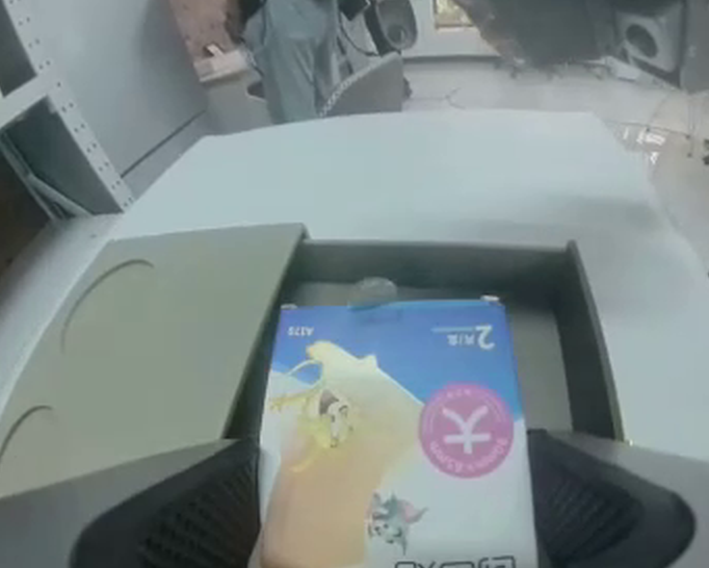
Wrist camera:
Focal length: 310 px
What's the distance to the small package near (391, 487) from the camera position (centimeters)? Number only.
8.4
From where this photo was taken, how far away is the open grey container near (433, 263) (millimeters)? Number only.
173
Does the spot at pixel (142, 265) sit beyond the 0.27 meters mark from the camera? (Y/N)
N
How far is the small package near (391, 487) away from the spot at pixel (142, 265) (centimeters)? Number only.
19.9
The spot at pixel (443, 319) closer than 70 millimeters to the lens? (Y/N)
N
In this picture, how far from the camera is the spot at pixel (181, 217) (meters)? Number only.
0.317
